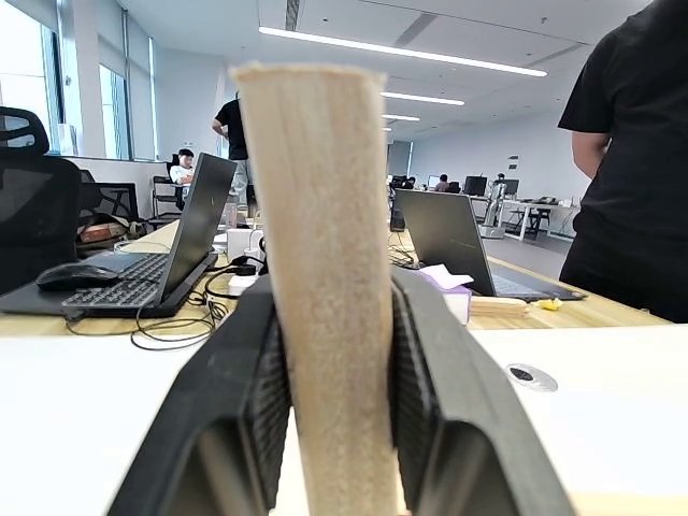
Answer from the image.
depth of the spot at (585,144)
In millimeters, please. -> About 826 mm.
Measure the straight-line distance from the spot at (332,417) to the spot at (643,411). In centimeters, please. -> Estimated: 42 cm.
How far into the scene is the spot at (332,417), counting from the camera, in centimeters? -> Around 7 cm.
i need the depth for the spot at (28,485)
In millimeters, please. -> 212 mm or so.
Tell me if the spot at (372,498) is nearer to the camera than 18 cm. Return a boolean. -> true
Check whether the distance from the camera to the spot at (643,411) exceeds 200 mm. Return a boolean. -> true
